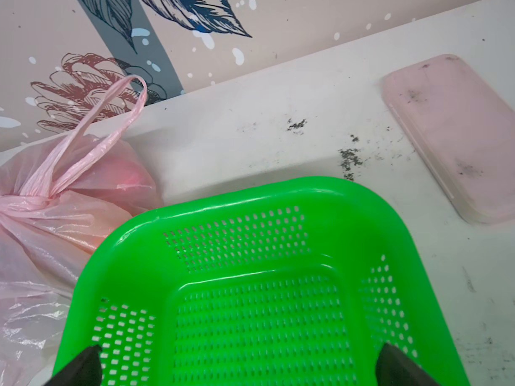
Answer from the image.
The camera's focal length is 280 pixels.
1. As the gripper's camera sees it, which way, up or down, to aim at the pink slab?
up
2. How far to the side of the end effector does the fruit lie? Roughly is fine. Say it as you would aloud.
left: five inches
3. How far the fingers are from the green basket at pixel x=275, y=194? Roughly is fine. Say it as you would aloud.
six inches
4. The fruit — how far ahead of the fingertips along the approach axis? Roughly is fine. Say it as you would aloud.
ten inches
